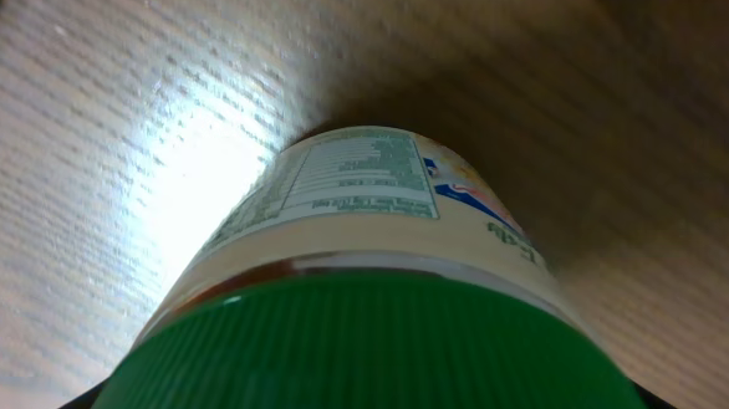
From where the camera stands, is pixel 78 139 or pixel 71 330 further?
pixel 71 330

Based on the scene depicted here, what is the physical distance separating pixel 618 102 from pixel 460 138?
35 millimetres

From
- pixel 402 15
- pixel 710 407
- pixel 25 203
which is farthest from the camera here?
pixel 710 407

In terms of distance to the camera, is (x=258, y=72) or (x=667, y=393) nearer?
(x=258, y=72)

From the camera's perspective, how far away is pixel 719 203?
9.9cm

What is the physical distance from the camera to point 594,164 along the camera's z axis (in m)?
0.10

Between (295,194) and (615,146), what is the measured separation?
7.4 cm

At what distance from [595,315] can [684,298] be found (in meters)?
0.02

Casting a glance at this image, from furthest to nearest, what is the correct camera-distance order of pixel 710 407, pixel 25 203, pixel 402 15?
pixel 710 407 → pixel 25 203 → pixel 402 15

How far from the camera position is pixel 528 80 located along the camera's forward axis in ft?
0.29

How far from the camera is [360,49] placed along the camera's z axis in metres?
0.09

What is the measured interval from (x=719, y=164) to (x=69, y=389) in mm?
201

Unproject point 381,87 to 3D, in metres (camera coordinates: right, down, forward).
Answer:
(0.004, -0.026, 0.091)

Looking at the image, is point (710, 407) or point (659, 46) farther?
point (710, 407)

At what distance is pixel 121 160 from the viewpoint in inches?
3.94

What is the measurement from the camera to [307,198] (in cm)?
7.3

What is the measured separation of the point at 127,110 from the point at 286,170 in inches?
1.71

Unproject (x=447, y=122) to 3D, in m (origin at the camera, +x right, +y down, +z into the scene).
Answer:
(0.019, -0.019, 0.093)

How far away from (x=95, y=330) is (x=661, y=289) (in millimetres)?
165

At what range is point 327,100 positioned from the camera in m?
0.09

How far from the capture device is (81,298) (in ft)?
0.39

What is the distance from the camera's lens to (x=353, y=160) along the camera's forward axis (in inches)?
3.20

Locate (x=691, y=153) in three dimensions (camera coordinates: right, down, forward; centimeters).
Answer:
(7.6, -1.2, 9.4)
